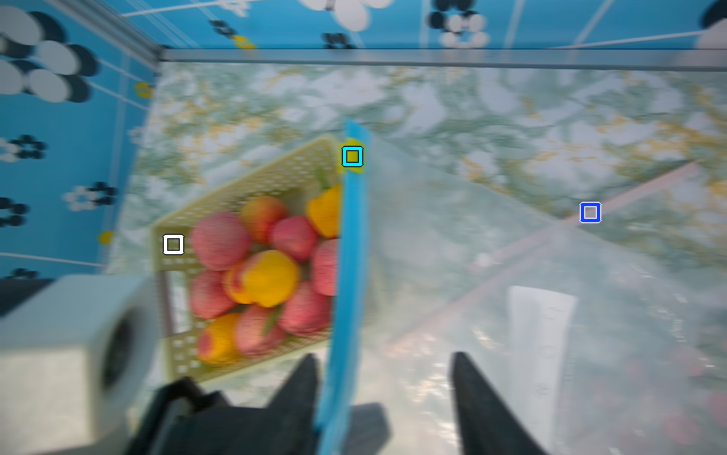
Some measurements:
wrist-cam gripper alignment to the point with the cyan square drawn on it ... 0.5 inches left; 2.5 inches up
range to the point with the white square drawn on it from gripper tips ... 16.0 inches
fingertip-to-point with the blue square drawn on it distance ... 12.8 inches
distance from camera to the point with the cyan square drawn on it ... 4.4 inches
